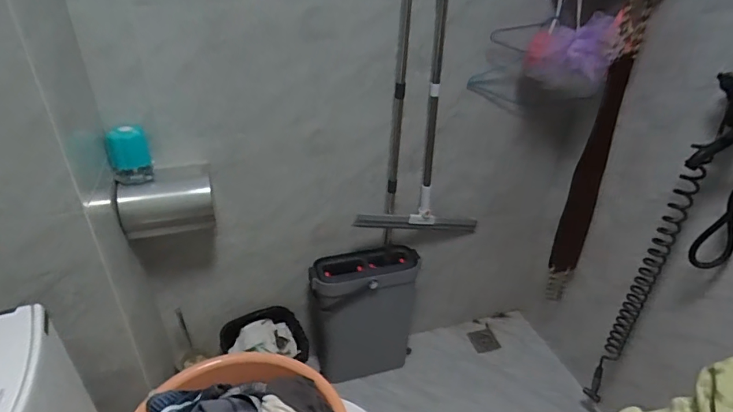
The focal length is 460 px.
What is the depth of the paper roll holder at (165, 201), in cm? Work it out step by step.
Opposite edges: (116, 207), (212, 192)
True size ≈ 24.1 cm
Apparent size = sqrt((212 - 116)^2 + (207 - 192)^2) = 97 px
Distance from the camera = focal length * true size / apparent size = 460 * 24.1 / 97 = 114.3 cm
